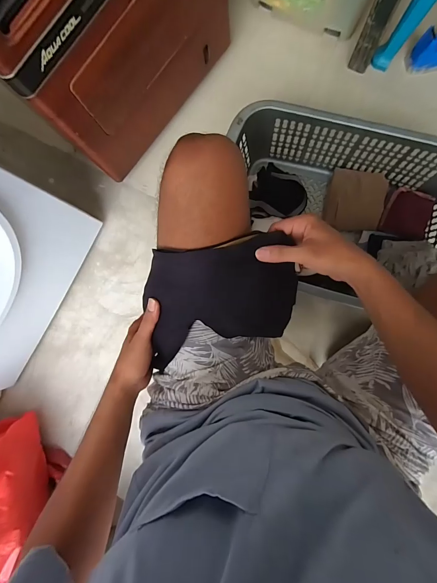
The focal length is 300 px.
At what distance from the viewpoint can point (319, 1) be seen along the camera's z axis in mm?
805

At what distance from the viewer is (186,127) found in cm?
117.0

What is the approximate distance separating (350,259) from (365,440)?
0.231 meters

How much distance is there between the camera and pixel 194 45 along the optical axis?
2.542ft

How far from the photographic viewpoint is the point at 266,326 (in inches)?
16.68

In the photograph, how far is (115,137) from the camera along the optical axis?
75.4 cm

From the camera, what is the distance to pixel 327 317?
2.757 feet

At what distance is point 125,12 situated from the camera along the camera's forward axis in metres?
0.565

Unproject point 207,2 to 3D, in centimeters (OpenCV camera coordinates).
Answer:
(-2.5, -69.0, 71.4)

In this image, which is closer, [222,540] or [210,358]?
[222,540]

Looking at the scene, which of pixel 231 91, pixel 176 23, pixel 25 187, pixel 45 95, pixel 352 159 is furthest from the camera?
pixel 231 91

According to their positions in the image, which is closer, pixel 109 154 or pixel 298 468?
pixel 298 468

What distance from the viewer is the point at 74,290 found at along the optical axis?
3.097 ft

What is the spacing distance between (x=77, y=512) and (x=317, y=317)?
0.702 meters

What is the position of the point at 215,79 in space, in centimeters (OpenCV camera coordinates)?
(-1.2, -76.4, 107.7)

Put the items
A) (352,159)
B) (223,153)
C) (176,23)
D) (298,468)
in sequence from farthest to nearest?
(352,159) > (176,23) > (223,153) > (298,468)

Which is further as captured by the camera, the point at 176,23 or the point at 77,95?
the point at 176,23

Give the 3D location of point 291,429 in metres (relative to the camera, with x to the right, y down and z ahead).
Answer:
(0.083, 0.155, 0.336)

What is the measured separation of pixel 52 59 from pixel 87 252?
510 millimetres

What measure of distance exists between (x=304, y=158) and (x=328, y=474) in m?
0.809

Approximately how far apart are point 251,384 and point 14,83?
0.627 meters

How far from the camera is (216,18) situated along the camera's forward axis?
2.523 feet

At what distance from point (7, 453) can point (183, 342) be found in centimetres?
72.3
